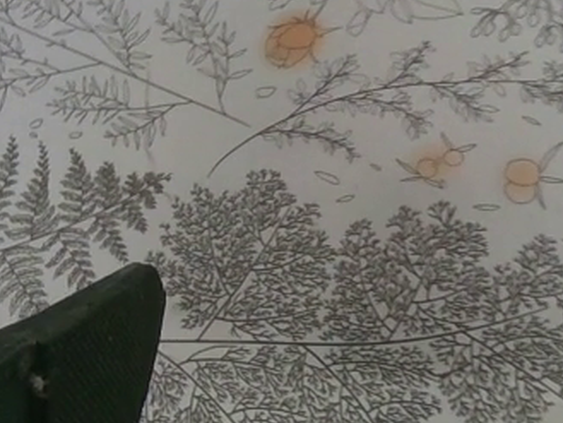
What's the camera's distance to the point at x=391, y=136?

22.3 centimeters

is the camera less than 10 centimeters away from the point at x=524, y=226
(Y/N)

N

Can you tell me whether the point at x=495, y=95 or the point at x=149, y=47 is closer to the camera?

The point at x=495, y=95

Does the point at x=339, y=59 lie beyond 12 centimeters of the camera? (Y/N)

Y

How far into the scene is the point at x=105, y=89, counting from the camera?

25.4 centimeters

distance from camera to the point at x=137, y=71?

25.3 centimeters

